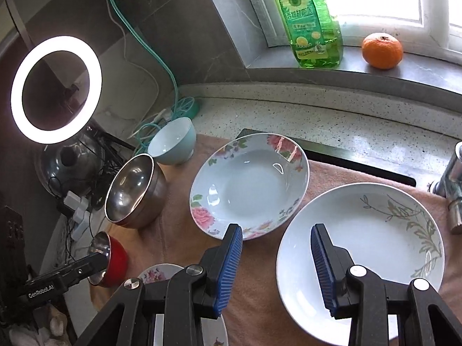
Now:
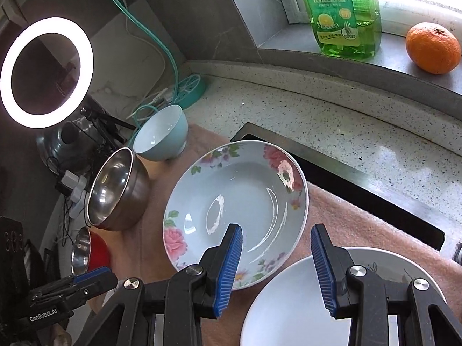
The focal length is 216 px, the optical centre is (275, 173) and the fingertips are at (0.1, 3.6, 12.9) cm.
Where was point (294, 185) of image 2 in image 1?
[295, 156]
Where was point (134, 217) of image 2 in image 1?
[154, 214]
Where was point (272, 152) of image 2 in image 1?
[274, 139]
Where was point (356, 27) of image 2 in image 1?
[324, 44]
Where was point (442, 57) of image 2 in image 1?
[388, 55]
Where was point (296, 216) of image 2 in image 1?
[301, 175]
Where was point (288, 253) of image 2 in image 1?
[301, 195]
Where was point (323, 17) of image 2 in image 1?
[300, 39]
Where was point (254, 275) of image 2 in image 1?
[278, 220]
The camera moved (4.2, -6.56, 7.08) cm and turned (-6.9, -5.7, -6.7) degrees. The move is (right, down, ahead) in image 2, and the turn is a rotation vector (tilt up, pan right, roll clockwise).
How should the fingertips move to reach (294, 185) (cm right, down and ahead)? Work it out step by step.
Same point in image 1: (295, 156)
Lens distortion: small
Corrected for the turn = (295, 156) rotated by (6.9, 5.7, 6.7) degrees = (321, 133)
Parallax in y = 133 - 185 = -52 px
Pixels from centre = 133 - 173 = -40 px
Depth = (focal length × move down - pixels from centre × move ahead) / parallax = (216 × (-6.56) - (-40) × 7.08) / (-52) = (-1416.96 - (-283.2)) / (-52) = -1133.76 / (-52) = 21.8 cm
Right of the camera = (x - centre x) × depth / focal length = (294 - 275) × 21.8 / 216 = 1.9 cm
Down from the camera = (y - centre y) × depth / focal length = (185 - 173) × 21.8 / 216 = 1.2 cm
From the fingertips = (right, down, depth) - fingertips = (1.9, 1.2, 21.8) - (0.1, 3.6, 12.9) = (1.8, -2.4, 8.9) cm
Between the fingers? no
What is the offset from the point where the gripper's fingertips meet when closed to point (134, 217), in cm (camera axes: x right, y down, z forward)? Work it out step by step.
Same point in image 1: (154, 214)
Lens distortion: too large to triangulate
Estimated depth ≈ 28.0 cm
Right of the camera ≈ -22.0 cm
Down from the camera ≈ 6.9 cm
From the fingertips = (right, down, depth) - fingertips = (-22.0, 6.9, 28.0) - (0.1, 3.6, 12.9) = (-22.1, 3.3, 15.1) cm
Between the fingers? no
